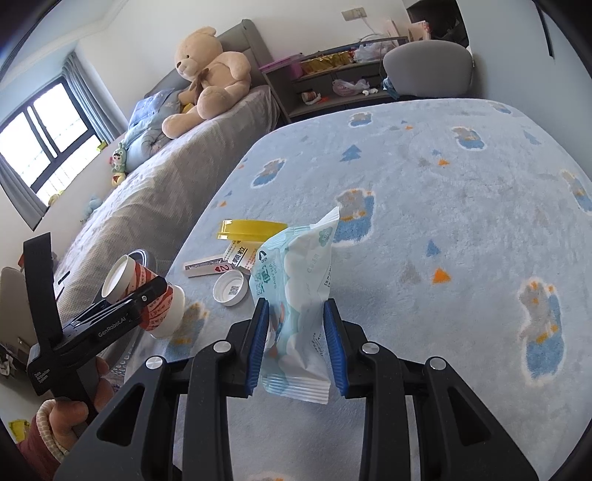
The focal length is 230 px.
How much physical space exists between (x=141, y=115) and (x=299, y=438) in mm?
2191

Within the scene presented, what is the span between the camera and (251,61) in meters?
1.231

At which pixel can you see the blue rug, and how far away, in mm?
(444, 222), 185 mm

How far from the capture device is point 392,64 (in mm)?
538

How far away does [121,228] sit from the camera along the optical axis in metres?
0.559

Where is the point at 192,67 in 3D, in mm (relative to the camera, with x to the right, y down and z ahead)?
(-747, -1301, 1116)

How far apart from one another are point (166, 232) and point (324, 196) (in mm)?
653

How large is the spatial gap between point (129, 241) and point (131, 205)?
0.121 m

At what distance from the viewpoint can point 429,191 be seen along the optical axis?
8.50 inches

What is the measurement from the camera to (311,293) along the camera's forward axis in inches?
4.62

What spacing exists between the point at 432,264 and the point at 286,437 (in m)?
0.178

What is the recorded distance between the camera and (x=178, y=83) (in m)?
1.390

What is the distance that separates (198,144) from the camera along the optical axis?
83.3 cm

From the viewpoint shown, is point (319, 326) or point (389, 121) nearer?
point (319, 326)

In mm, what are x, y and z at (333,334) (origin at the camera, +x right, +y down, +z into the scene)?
(16, 37, 91)

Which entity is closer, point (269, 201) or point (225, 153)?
point (269, 201)

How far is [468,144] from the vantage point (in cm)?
23.9

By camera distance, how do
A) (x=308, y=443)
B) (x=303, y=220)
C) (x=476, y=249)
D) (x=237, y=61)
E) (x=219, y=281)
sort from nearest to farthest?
(x=308, y=443) → (x=476, y=249) → (x=219, y=281) → (x=303, y=220) → (x=237, y=61)
